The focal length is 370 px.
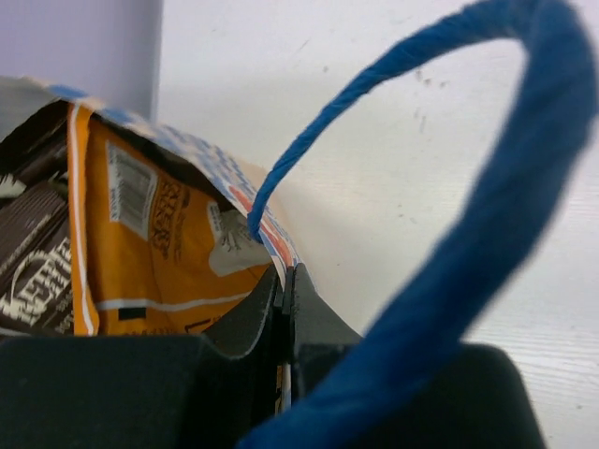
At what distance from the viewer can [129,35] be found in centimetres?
42.1

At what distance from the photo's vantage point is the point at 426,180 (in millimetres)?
349

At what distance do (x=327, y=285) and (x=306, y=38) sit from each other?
261 mm

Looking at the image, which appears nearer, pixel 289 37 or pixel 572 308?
pixel 572 308

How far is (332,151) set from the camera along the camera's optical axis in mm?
374

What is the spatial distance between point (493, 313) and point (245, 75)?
35.1 centimetres

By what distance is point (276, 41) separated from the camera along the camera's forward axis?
1.291ft

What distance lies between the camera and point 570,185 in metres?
0.316

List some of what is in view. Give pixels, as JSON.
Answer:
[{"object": "blue string handle", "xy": [487, 215]}, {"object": "dark brown packet", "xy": [33, 267]}, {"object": "orange snack packet", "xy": [159, 243]}]

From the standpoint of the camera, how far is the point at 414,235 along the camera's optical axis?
1.150ft

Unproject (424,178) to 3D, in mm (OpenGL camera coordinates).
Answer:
(114, 47, -350)

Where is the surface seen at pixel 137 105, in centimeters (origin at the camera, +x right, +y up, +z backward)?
(-20.0, 14.5, -43.0)

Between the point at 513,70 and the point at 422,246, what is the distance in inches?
7.13

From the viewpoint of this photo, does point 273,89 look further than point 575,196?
Yes

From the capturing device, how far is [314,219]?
0.377 metres

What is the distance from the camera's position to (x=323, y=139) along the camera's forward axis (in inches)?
14.84

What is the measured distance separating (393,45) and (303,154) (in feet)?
0.447

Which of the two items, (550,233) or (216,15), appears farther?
(216,15)
